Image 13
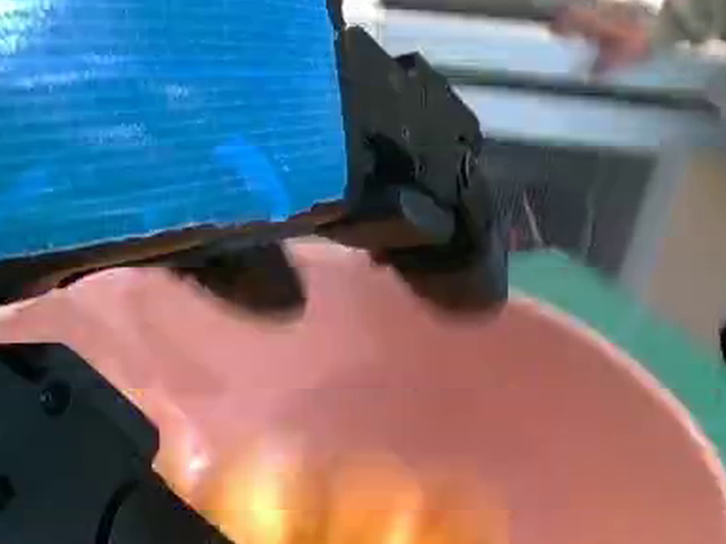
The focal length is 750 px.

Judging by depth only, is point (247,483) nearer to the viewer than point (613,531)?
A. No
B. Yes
A
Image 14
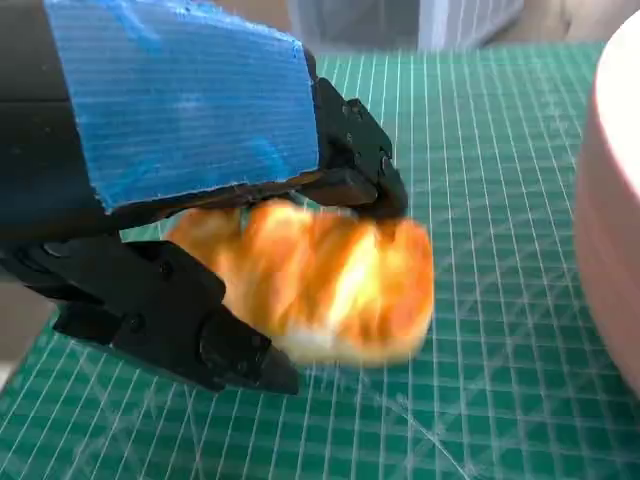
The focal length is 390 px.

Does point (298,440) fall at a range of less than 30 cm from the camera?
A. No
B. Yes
B
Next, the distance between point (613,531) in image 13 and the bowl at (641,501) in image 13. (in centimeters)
1.2 cm
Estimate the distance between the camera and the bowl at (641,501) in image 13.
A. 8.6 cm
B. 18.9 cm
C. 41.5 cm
B
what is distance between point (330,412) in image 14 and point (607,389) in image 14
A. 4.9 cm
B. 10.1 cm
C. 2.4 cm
B
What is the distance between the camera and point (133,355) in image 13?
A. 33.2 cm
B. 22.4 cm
B
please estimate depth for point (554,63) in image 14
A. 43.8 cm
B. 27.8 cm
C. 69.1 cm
B
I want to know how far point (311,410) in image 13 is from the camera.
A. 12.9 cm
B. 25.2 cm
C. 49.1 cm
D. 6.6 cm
B
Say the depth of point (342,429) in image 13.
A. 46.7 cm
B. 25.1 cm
B
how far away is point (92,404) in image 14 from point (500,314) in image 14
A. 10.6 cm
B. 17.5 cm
B
